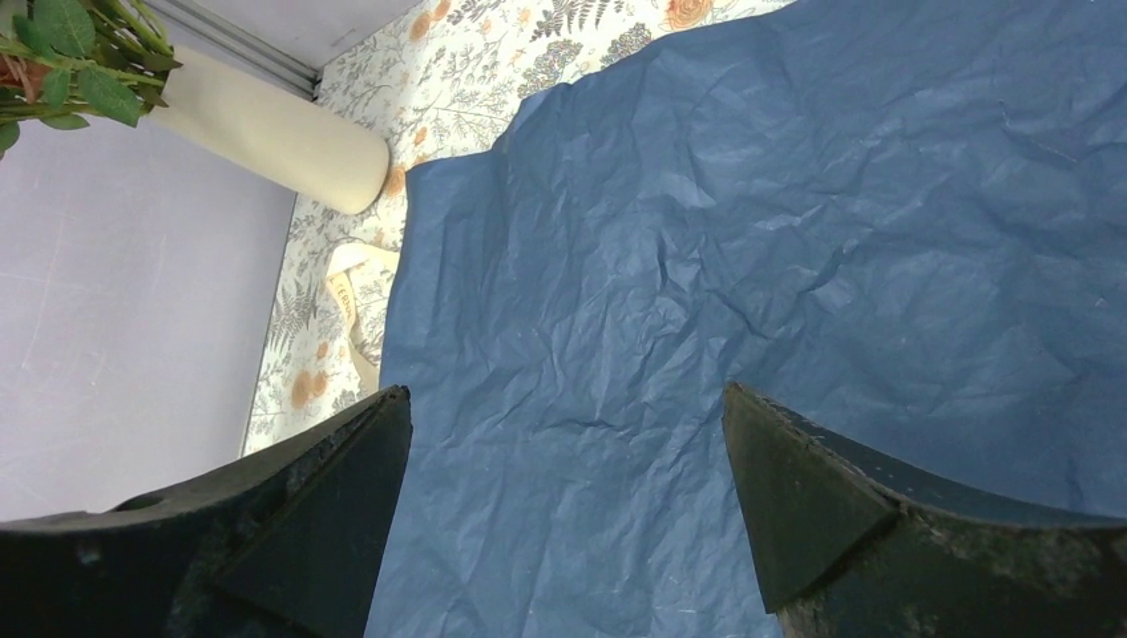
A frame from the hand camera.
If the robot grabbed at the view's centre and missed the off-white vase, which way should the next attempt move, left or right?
left
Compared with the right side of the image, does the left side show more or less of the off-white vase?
more
